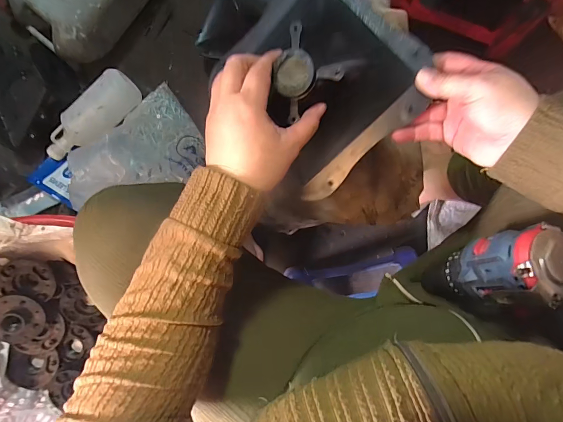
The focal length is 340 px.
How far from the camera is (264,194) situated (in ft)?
0.904

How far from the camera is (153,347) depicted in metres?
0.252

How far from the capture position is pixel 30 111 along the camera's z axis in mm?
713

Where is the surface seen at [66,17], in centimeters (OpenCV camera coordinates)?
(-40.1, -36.1, 63.9)

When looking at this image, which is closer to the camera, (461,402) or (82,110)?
(461,402)

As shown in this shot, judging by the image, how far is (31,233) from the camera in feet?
1.679

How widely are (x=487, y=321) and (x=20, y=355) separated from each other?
83.2cm

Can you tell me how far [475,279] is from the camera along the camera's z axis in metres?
0.311

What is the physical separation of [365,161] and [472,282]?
0.212 meters

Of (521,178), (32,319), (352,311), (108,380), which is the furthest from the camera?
(32,319)

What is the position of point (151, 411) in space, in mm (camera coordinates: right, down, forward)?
(-95, 146, 250)

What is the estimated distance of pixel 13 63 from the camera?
2.315 feet

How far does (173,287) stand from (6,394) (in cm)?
66.4

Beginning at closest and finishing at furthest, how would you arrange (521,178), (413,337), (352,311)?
(521,178) → (413,337) → (352,311)

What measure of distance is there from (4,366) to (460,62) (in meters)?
0.892

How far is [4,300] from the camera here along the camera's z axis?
63.2 centimetres

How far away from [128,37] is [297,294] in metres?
0.718

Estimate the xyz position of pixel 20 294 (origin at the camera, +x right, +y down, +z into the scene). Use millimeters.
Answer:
(-489, 156, 643)

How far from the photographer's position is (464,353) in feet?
0.695

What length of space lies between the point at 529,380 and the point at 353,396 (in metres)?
0.092

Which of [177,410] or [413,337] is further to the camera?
[413,337]

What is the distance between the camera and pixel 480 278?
307 millimetres
